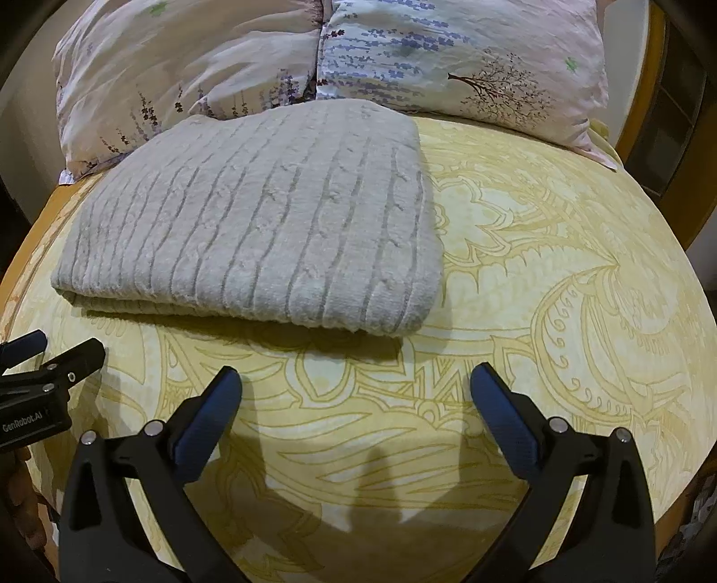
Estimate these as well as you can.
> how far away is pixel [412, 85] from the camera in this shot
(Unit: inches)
Estimated at 9.0 inches.
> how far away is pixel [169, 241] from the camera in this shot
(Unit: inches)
Estimated at 4.0 inches.
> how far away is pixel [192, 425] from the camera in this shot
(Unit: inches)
Estimated at 2.6 inches.
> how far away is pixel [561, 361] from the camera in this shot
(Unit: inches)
Estimated at 4.4 inches.
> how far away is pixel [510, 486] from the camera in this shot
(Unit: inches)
Estimated at 3.3 inches.
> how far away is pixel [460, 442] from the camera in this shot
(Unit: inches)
Estimated at 3.8 inches.
